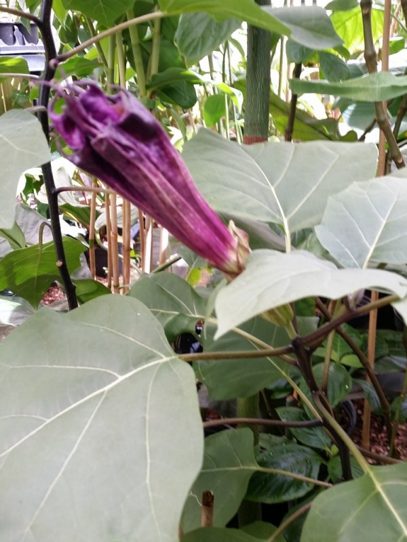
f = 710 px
Which lies at a shorter distance from the camera: the flower tube or the large green leaf located at (275, 176)? flower tube
Compute the norm of the vector from the large green leaf located at (275, 176) to the dark woody stem located at (322, 404). Measure in millimeters. 187
For a two-finger grasp, how wide is the bamboo stake located at (92, 231)? Measure in millimeters. 8
Find the distance between the dark woody stem located at (322, 404) and the camera. Measure in millimeters. 544
In the real world, how long is the flower tube? Measure in millimeters. 157
